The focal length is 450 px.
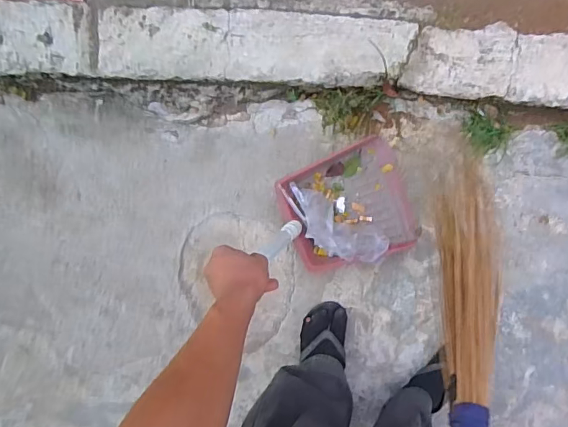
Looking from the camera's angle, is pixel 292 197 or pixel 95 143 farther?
pixel 95 143

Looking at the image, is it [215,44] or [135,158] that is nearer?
[215,44]

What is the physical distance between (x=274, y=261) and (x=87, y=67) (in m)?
0.60

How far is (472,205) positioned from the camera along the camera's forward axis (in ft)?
2.19

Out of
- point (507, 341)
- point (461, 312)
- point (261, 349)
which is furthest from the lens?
point (261, 349)

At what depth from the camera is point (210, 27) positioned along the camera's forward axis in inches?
39.18

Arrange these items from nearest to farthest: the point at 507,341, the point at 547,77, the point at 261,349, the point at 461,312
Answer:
the point at 461,312
the point at 547,77
the point at 507,341
the point at 261,349

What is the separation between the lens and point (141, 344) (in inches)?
47.64

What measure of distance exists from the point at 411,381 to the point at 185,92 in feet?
2.86

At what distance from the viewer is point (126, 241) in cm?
121.1

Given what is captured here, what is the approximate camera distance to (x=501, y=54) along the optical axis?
0.90m

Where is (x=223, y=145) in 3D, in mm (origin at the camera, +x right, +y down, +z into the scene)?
(-138, -160, 1116)

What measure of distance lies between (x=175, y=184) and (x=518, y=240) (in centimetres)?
83.4

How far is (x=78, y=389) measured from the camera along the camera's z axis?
1.26 meters

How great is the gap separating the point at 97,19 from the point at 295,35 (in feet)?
1.45

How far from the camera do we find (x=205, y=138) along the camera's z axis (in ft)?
3.67

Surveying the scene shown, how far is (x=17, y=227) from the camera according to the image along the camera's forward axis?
1245mm

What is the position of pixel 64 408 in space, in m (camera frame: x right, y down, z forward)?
(-0.582, 0.526, 1.286)

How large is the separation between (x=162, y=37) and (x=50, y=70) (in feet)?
0.91

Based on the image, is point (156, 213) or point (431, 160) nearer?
point (431, 160)

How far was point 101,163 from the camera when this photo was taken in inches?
47.19

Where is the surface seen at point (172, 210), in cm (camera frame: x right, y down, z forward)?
(-26.9, -0.6, 116.8)

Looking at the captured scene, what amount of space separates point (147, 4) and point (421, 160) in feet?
2.24
